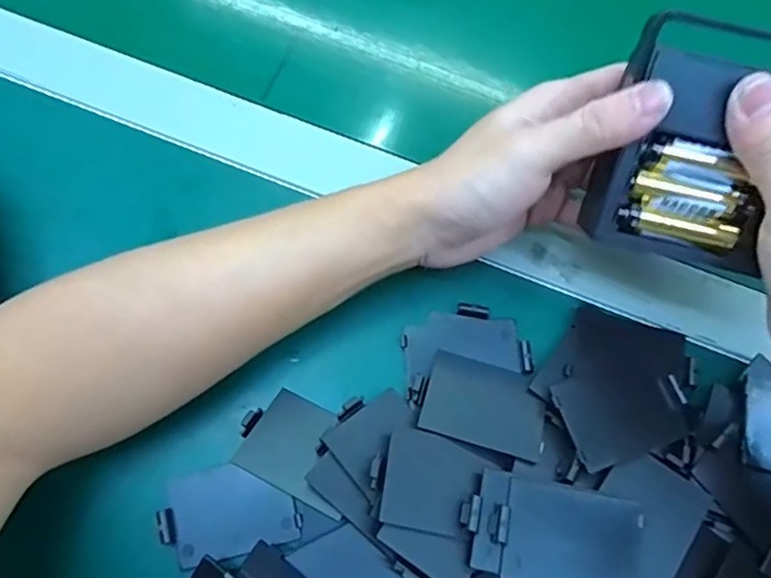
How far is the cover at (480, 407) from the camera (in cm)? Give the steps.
Opposite edges: (425, 388), (543, 424)
Real span ≈ 6.2 cm
Apparent span = √((543 - 425)² + (424 - 388)²) = 123 px
Focal length ≈ 580 px
Depth = focal length · real span / apparent span = 580 · 6.2 / 123 = 29.2 cm
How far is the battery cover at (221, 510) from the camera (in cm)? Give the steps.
Opposite edges: (162, 539), (293, 500)
Real span ≈ 6.8 cm
Apparent span = √((293 - 162)² + (539 - 500)²) = 137 px
Depth = focal length · real span / apparent span = 580 · 6.8 / 137 = 28.8 cm
